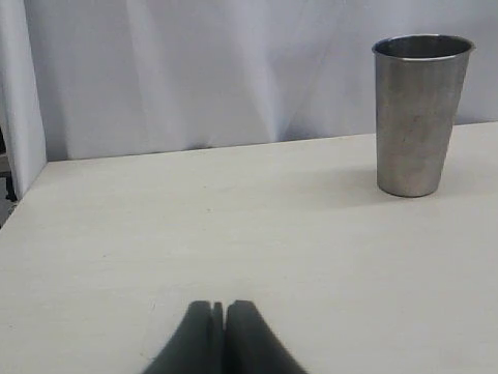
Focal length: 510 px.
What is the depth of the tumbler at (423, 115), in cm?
51.6
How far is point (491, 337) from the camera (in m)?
0.35
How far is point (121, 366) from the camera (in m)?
0.37
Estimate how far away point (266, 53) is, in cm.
62.9
